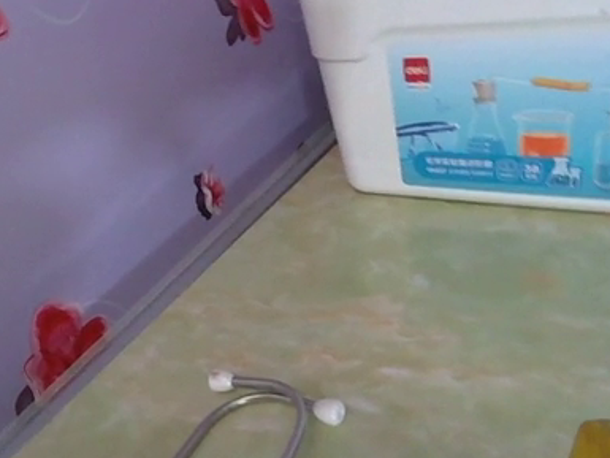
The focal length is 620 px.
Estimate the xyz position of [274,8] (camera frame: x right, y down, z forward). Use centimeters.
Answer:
(-2.8, -19.9, 55.9)

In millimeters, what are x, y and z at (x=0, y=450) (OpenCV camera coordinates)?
(-166, 122, 328)

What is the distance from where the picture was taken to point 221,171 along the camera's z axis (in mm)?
524

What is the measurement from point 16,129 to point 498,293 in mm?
287

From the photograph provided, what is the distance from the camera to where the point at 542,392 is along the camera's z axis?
28.1 centimetres

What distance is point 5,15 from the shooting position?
1.097 ft

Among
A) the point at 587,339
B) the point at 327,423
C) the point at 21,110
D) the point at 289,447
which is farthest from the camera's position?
the point at 21,110

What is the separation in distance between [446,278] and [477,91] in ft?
0.353

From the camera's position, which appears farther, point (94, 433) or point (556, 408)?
point (94, 433)

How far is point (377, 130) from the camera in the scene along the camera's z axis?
406mm

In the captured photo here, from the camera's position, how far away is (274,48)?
22.38 inches

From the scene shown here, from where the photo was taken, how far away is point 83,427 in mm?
300

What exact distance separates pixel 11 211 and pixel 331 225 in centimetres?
20.3

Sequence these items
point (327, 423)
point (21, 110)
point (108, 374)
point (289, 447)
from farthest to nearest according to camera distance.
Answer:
point (21, 110) → point (108, 374) → point (327, 423) → point (289, 447)

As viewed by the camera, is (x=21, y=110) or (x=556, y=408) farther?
(x=21, y=110)

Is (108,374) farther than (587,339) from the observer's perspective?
Yes

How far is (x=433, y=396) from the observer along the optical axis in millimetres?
286

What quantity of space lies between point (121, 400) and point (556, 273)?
239mm

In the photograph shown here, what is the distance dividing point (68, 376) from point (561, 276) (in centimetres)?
29.3

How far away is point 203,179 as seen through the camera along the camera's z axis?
0.507m

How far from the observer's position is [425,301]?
1.125 feet

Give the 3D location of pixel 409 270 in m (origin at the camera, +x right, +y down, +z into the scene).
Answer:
(0.060, 0.024, 0.368)

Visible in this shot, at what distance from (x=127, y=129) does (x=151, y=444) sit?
0.228 metres
